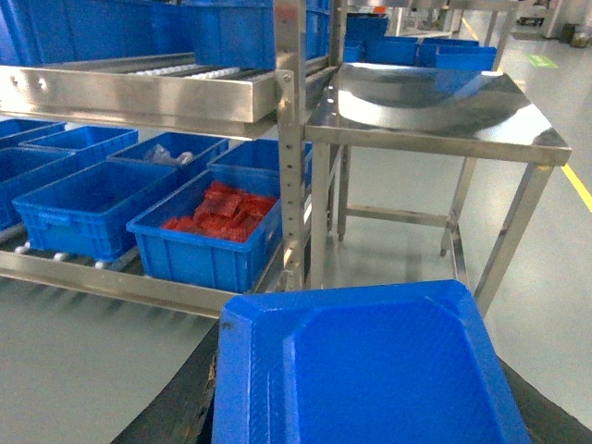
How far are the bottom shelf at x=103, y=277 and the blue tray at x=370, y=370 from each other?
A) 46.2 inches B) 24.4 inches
A)
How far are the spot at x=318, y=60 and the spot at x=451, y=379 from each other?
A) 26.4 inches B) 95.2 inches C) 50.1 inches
C)
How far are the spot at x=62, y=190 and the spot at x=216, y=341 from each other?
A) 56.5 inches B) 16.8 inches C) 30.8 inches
A)
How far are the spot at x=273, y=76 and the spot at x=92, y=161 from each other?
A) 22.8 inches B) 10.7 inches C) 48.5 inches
C)
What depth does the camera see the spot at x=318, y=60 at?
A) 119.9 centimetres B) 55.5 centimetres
A)
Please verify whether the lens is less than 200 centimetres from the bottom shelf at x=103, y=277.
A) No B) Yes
B)
